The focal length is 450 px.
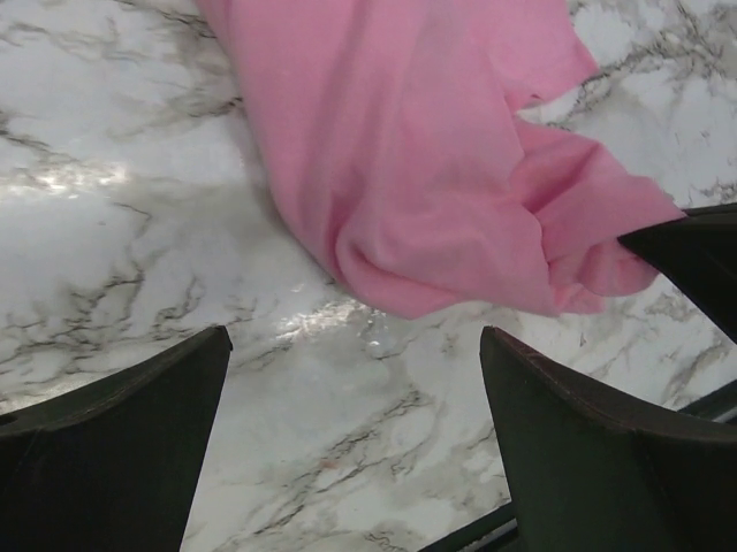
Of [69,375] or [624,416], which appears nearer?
[624,416]

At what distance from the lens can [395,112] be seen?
0.20 m

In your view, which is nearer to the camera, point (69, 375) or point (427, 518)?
point (69, 375)

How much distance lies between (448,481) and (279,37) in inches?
11.30

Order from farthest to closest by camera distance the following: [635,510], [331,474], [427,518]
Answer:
[427,518]
[331,474]
[635,510]

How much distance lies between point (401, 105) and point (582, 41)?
0.19 metres

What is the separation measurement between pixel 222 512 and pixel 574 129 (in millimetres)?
334

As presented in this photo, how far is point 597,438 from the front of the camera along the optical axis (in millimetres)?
73

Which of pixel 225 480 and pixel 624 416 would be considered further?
pixel 225 480

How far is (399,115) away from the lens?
209mm

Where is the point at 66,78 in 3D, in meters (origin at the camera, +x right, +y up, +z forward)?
(-0.127, 0.085, 0.186)

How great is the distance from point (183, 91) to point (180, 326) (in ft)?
0.36

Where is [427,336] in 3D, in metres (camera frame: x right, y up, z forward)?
(0.036, -0.035, 0.287)

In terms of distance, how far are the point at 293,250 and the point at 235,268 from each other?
0.103 ft

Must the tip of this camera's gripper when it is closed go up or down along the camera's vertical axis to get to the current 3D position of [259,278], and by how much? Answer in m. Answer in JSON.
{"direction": "up", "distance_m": 0.020}

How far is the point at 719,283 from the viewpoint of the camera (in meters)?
0.21

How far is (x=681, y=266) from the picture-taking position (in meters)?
0.22

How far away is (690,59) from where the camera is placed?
370 mm

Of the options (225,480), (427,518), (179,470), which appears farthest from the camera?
(427,518)

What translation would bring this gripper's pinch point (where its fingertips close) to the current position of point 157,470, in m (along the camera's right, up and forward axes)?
(-0.042, -0.024, -0.048)

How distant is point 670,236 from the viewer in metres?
0.22

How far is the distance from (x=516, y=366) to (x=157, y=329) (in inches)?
6.79

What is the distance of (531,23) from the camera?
290 millimetres

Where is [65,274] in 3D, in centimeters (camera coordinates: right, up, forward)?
(-13.4, 0.3, 19.5)

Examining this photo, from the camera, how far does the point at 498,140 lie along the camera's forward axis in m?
0.24

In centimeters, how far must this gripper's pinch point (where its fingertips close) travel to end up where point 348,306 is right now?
11.0

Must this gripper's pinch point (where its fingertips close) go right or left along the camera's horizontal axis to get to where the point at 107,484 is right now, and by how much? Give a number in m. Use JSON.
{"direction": "left", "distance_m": 0.042}
